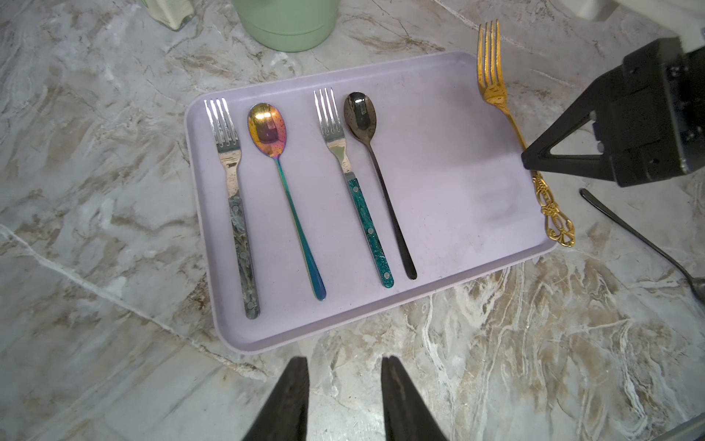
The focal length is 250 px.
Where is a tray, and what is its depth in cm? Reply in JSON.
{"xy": [457, 153], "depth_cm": 30.3}
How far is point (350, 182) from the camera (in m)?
0.271
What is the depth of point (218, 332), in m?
0.217
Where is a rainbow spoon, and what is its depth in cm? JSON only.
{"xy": [267, 129], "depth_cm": 26.5}
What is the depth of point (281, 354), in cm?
23.1
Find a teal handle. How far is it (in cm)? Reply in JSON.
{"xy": [356, 188], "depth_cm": 26.8}
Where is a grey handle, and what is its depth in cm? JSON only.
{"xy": [232, 179], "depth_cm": 26.1}
